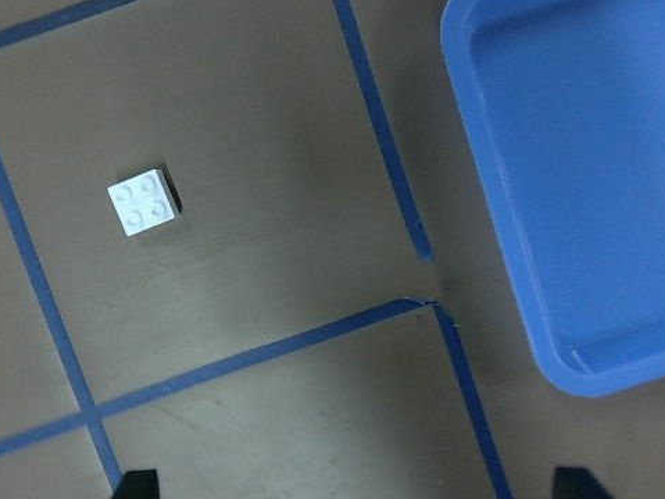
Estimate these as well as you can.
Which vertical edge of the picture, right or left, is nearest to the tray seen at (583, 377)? right
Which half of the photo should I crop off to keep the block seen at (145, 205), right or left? right
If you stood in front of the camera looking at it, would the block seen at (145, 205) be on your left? no
